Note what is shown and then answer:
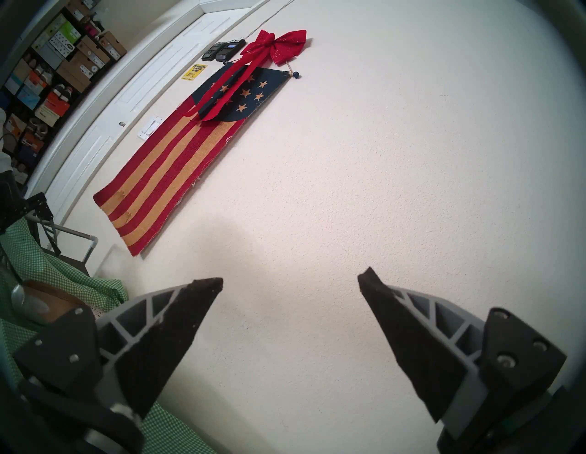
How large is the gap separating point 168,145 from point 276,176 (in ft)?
1.420

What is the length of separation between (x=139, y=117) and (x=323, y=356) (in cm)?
109.5

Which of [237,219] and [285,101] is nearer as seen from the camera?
[237,219]

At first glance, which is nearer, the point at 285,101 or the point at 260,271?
the point at 260,271

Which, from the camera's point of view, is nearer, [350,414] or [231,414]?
[350,414]

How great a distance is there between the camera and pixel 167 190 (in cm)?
63.0

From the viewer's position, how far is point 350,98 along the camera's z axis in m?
0.571

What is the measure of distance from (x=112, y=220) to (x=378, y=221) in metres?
0.771

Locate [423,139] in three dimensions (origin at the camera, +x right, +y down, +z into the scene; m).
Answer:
(0.300, -0.185, 0.469)

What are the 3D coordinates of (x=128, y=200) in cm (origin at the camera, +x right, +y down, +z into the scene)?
(-52.3, -6.9, 66.9)

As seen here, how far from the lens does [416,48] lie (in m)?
0.588

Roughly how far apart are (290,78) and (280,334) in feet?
2.354

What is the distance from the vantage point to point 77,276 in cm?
45.6

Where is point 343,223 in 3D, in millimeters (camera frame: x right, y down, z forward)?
(109, 3, 450)

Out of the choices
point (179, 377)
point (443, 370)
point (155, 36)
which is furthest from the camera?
point (155, 36)

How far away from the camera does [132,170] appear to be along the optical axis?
2.315ft

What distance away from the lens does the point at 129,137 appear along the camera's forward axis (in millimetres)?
830

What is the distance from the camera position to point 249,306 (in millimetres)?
440

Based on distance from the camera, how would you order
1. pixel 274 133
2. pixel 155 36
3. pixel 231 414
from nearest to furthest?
pixel 231 414, pixel 274 133, pixel 155 36

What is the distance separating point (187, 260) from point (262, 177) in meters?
0.273

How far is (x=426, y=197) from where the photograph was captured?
1.382 feet

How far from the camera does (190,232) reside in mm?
553

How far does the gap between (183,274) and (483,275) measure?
618mm
